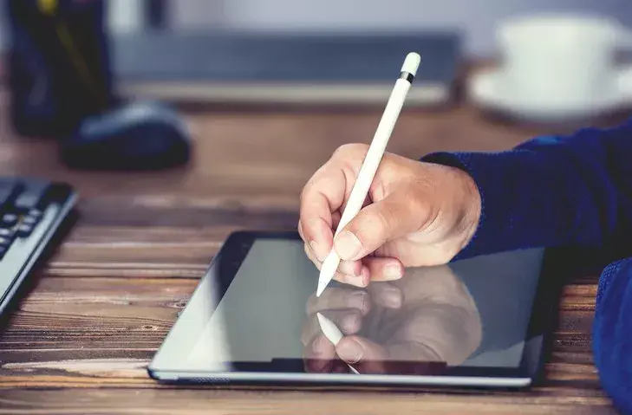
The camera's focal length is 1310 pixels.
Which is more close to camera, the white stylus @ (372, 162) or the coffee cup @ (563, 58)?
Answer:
The white stylus
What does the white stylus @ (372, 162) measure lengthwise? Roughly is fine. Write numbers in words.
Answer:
One hundred sixty millimetres
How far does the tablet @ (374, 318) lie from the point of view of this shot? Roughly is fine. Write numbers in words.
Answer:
Seven hundred fifty-two millimetres
